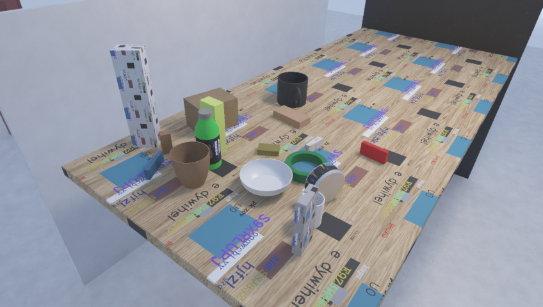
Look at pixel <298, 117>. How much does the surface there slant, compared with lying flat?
1 degree.
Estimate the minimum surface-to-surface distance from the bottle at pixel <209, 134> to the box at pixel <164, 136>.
0.08 m.
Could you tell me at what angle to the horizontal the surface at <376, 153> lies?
90 degrees.
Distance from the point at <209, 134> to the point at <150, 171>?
0.16 m.
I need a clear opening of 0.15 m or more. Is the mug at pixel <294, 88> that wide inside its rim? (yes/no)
No.
